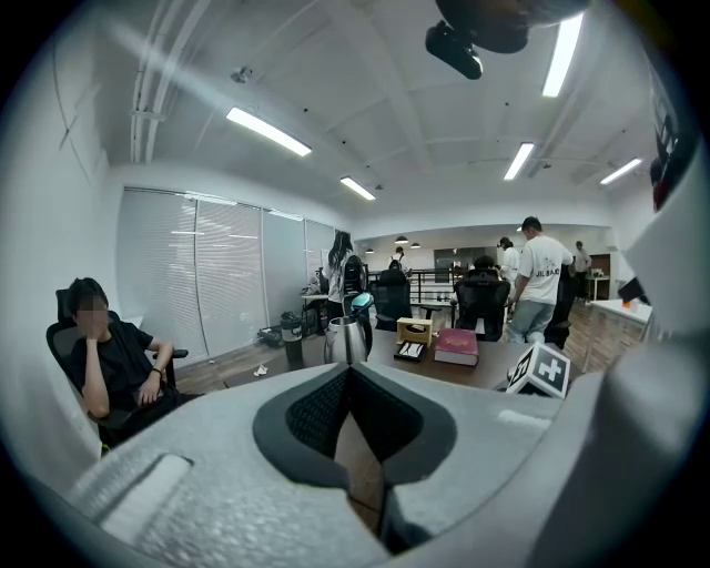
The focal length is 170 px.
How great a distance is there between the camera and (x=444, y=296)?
14.745 feet

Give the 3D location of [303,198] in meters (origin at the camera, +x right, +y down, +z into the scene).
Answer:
(-1.100, -1.954, 3.502)

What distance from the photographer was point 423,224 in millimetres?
4082

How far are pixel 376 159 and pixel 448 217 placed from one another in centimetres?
226.6

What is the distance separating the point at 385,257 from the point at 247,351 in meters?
4.503

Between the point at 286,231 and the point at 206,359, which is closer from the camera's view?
the point at 206,359

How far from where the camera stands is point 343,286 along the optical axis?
1.856 metres

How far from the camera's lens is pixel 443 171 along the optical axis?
350.2 cm

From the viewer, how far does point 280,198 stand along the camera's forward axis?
9.818ft

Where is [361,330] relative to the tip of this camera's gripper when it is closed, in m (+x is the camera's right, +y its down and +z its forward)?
(0.025, 0.108, 0.455)

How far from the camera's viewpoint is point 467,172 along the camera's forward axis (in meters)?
3.196

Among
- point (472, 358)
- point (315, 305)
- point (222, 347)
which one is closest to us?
point (472, 358)

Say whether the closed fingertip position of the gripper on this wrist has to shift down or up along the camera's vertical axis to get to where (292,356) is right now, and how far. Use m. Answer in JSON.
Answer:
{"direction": "down", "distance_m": 0.263}

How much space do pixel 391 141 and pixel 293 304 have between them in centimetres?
394.9

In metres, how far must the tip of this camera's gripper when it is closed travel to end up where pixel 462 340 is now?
0.752

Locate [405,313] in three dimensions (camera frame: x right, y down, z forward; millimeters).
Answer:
(607, 339, 1821)

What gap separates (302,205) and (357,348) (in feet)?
12.247

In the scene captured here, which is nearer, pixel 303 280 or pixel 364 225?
pixel 303 280

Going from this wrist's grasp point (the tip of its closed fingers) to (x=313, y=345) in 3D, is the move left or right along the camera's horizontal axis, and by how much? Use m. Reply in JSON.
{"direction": "left", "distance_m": 0.208}

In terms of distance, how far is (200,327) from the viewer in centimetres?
186.9

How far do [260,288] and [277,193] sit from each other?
1902mm

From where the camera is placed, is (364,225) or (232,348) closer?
(232,348)

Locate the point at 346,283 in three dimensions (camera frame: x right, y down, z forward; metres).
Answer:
(-0.056, 0.000, 1.863)

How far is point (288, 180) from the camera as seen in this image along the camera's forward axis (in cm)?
310.0

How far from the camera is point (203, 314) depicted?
1922mm

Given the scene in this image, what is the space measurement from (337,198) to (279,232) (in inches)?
91.60

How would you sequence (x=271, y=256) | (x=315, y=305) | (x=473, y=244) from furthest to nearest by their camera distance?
(x=473, y=244) > (x=315, y=305) > (x=271, y=256)
